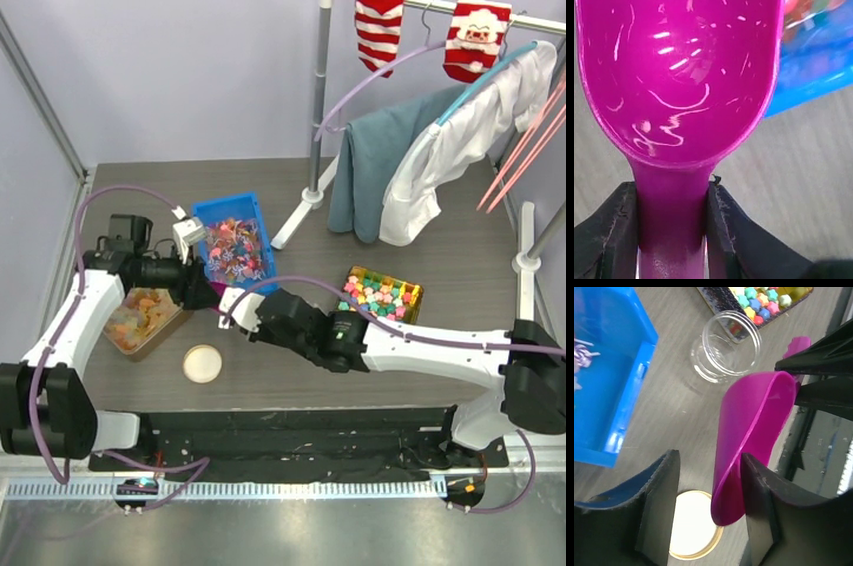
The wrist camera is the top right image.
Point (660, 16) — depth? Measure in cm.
around 12.8 cm

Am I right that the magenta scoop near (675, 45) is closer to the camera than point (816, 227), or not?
yes

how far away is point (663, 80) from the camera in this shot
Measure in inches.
around 5.1 in

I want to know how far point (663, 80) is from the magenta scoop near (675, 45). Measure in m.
around 0.011 m

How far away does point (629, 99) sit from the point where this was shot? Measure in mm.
around 127 mm

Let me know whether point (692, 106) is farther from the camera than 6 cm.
yes

